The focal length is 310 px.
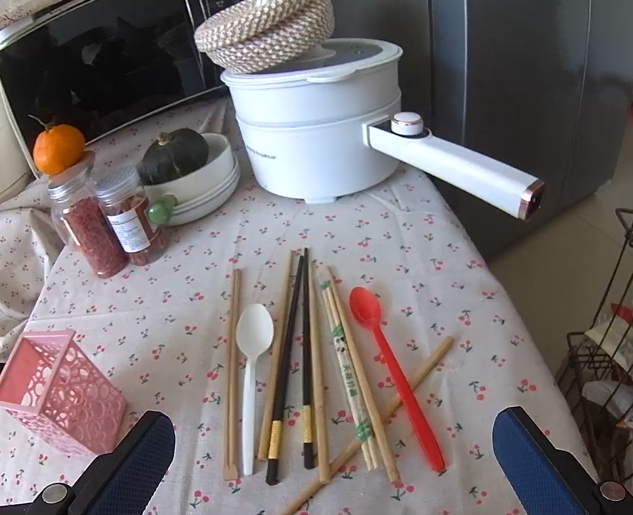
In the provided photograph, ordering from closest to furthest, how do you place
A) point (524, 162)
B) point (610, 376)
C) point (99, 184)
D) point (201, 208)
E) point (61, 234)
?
point (610, 376)
point (99, 184)
point (201, 208)
point (61, 234)
point (524, 162)

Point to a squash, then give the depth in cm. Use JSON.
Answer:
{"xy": [190, 165], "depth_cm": 49.2}

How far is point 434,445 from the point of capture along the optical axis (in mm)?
234

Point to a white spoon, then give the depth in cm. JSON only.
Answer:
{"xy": [252, 363], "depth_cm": 32.6}

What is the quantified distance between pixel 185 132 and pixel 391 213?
312mm

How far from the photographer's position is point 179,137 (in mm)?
490

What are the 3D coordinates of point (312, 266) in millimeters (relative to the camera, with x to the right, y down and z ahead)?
(-5, 10, 411)

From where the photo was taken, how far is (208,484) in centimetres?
24.1

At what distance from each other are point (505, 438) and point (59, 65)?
0.707 m

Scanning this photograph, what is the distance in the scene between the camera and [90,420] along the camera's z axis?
24.9cm

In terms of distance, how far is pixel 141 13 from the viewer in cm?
47.8

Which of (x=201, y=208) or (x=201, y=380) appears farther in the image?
(x=201, y=208)

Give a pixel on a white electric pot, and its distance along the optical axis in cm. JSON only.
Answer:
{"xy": [319, 134], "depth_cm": 42.4}

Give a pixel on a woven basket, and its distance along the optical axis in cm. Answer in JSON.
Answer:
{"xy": [266, 25], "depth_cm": 34.8}

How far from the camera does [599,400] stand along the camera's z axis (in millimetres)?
297

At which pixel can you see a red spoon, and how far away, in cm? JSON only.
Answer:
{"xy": [393, 368], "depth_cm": 28.8}

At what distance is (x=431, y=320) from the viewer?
332 millimetres

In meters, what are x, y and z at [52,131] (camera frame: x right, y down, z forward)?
(-0.382, -0.194, 0.423)

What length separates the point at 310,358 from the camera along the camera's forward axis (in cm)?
31.8

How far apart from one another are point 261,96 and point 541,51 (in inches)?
20.32

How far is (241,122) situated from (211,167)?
71 mm
